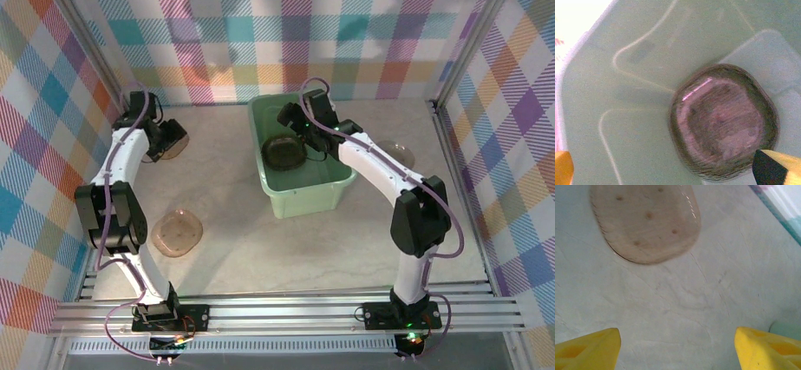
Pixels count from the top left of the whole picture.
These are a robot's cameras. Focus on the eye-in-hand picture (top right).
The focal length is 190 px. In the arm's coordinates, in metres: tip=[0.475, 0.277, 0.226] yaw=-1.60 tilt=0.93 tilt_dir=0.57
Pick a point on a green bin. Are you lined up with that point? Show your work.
Green bin: at (599, 93)
Where the gripper would land, going straight down: (755, 146)
Offset right in the picture ≈ -0.139 m
Offset up in the picture ≈ 0.067 m
Picture right, in the arm's axes = (cos(yaw), sin(yaw)) = (cos(-1.60), sin(-1.60)) = (-0.029, -1.000)
Picture up, in the arm's axes = (-sin(yaw), cos(yaw)) = (1.000, -0.029)
Move = offset right × picture right + offset up × picture up = -0.139 × (-0.029, -1.000) + 0.067 × (1.000, -0.029) = (0.071, 0.137) m
Target = tip + move = (0.475, 0.277) + (0.071, 0.137) = (0.546, 0.414) m
Length of the move = √(0.071² + 0.137²) = 0.154 m
Lined up (within 0.02 m)? 0.154 ≥ 0.02, so no
